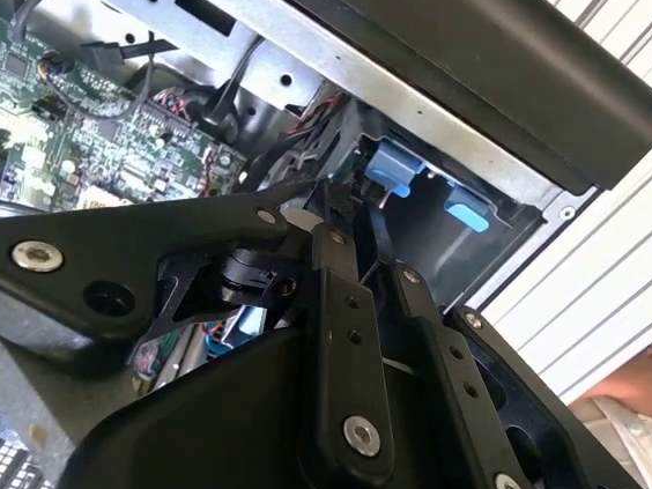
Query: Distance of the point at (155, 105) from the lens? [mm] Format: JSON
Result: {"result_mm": 277}
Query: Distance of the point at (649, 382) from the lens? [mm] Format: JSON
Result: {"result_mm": 617}
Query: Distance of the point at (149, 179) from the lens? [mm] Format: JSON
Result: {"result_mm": 305}
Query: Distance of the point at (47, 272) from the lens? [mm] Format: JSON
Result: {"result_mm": 66}
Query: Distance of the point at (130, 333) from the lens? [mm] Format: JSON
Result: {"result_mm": 65}
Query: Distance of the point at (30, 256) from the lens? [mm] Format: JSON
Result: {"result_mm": 67}
